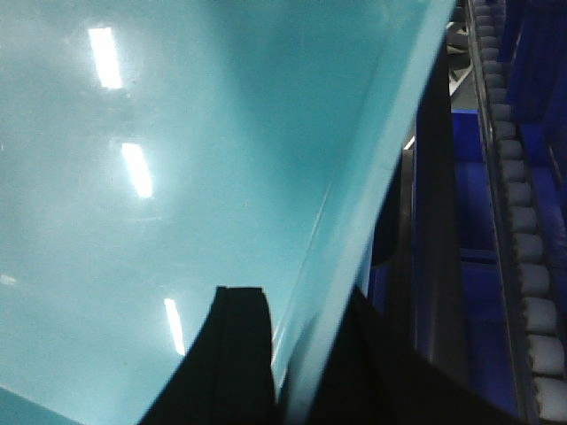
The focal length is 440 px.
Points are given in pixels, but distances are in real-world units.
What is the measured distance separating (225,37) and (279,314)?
0.112m

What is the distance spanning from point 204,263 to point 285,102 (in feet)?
0.252

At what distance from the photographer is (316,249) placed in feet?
0.529

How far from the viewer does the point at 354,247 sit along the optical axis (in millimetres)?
94

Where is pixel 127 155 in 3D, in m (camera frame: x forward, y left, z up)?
(0.183, 0.065, 0.018)

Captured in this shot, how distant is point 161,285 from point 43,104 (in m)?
0.090

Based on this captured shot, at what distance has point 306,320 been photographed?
0.349 ft

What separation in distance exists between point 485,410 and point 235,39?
0.149m

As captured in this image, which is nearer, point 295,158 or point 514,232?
point 295,158

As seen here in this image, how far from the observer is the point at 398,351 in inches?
3.06

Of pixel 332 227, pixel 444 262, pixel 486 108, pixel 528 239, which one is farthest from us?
pixel 486 108

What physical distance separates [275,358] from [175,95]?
10.9 cm

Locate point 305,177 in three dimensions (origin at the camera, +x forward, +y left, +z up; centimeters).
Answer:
(17.9, -0.9, 0.9)

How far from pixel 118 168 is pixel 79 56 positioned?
0.046 meters

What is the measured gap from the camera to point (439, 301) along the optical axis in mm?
344

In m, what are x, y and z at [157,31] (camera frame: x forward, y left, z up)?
(0.172, 0.049, 0.065)

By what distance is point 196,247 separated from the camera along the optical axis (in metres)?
0.189

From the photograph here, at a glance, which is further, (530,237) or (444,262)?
(530,237)

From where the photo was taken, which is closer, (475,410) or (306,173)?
(475,410)

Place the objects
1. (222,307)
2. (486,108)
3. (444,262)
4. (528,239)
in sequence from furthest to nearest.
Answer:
(486,108), (528,239), (444,262), (222,307)

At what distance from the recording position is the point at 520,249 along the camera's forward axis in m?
0.414

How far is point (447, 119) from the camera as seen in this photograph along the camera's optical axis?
438 mm

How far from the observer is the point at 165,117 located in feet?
0.591
